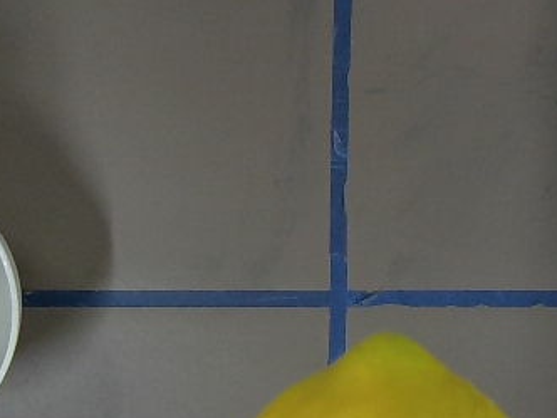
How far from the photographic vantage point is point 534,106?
45.2cm

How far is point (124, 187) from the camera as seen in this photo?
1.460ft

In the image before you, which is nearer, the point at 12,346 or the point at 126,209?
the point at 12,346

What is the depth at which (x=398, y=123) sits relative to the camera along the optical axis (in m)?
0.449

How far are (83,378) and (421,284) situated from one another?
0.205 metres

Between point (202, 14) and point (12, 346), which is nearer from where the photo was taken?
point (12, 346)

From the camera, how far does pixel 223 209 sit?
1.470ft

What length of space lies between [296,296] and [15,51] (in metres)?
0.204

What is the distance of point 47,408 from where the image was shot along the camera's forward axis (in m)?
0.451

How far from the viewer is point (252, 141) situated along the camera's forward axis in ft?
1.465

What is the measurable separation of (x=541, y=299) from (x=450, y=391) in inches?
13.08

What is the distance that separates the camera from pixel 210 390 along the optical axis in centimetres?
45.4

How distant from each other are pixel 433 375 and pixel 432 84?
1.038 feet

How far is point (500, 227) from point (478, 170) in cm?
3.6

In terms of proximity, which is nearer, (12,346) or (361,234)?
(12,346)

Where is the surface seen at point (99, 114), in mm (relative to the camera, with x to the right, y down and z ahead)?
(-98, -51, 442)

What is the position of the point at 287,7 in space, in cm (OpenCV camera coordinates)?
(0.5, -11.1, 44.3)

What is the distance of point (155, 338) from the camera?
451 mm

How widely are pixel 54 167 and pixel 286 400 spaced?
0.318 metres

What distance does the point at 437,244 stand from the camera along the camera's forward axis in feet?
1.492

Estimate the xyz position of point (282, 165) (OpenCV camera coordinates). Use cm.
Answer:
(0.2, -2.5, 44.8)
